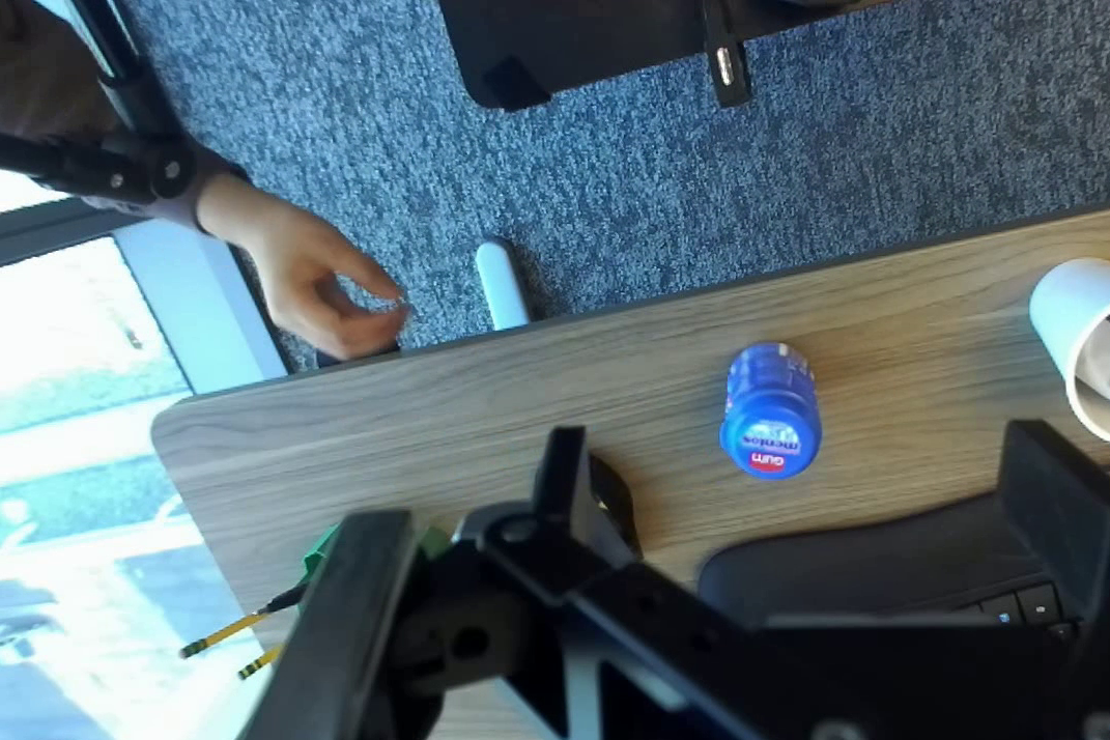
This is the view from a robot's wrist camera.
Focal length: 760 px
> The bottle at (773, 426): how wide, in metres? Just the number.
0.056
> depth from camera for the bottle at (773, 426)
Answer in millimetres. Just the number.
426
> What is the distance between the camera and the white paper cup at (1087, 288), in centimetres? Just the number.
41.3
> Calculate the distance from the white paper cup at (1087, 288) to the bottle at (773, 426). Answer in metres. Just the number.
0.185
